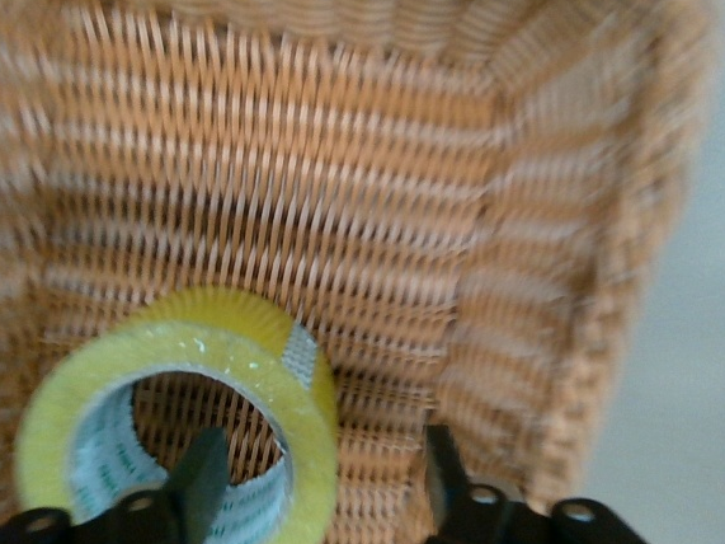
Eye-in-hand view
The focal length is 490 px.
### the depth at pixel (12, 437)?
20.3 cm

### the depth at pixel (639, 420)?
21.9 cm

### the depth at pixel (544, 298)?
16.1 cm

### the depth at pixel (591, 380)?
14.6 cm

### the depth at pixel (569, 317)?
15.1 cm

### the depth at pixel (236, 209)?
19.0 cm

